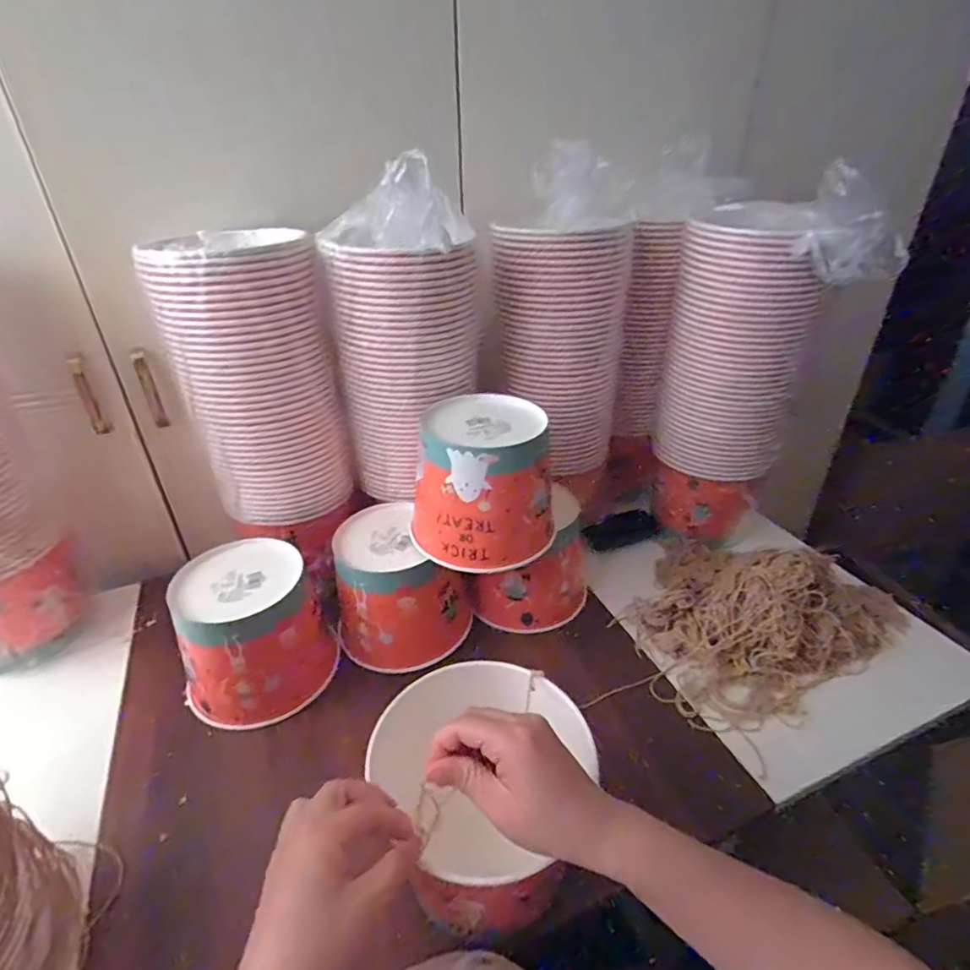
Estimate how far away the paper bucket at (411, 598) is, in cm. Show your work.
Opposite edges: (402, 500), (402, 673)
True size ~ 20.3 cm
Size in pixels = 673 - 500 = 173 px
Focal length ~ 550 px
Depth = focal length * true size / size in pixels = 550 * 20.3 / 173 = 64.5 cm
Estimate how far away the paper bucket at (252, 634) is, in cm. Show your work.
Opposite edges: (226, 543), (275, 724)
True size ~ 20.0 cm
Size in pixels = sqrt((275 - 226)**2 + (724 - 543)**2) = 188 px
Depth = focal length * true size / size in pixels = 550 * 20.0 / 188 = 58.5 cm
